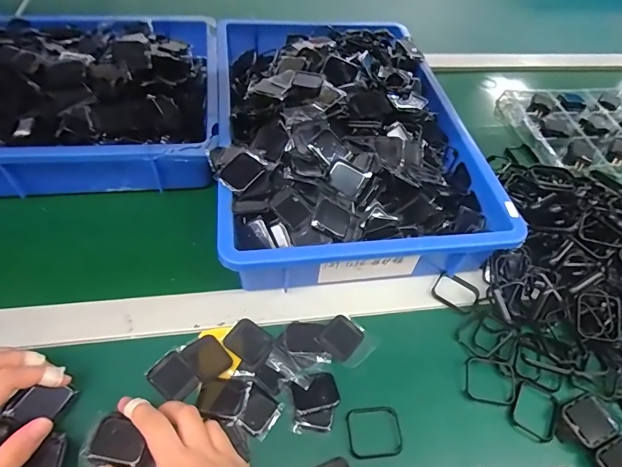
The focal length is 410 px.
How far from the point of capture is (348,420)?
0.340 m

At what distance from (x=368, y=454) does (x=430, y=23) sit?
3.940ft

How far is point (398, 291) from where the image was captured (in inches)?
16.61

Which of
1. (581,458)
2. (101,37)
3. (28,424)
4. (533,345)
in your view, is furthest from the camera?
(101,37)

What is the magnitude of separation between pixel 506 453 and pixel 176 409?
270 millimetres

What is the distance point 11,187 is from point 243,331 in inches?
12.36

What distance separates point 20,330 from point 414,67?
0.542 metres

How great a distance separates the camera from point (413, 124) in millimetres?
475

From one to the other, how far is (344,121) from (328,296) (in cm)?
19.5

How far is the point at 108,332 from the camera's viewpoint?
1.230 feet

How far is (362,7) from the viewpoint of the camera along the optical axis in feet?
3.724

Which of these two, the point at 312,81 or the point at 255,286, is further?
the point at 312,81

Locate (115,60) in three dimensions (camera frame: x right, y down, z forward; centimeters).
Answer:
(-24.4, -21.6, 51.0)

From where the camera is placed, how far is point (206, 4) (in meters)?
0.919

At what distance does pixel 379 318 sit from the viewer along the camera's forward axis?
40.3cm

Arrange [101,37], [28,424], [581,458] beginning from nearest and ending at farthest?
[28,424]
[581,458]
[101,37]

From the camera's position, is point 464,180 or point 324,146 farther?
point 464,180

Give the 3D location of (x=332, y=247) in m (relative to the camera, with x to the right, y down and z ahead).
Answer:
(0.019, 0.012, 0.363)

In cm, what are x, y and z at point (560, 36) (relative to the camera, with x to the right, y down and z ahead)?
(70.6, -55.6, 114.4)

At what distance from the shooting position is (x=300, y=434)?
33.4 cm

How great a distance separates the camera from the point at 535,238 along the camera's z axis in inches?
17.41

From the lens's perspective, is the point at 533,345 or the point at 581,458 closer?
the point at 581,458

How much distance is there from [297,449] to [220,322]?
0.431 feet
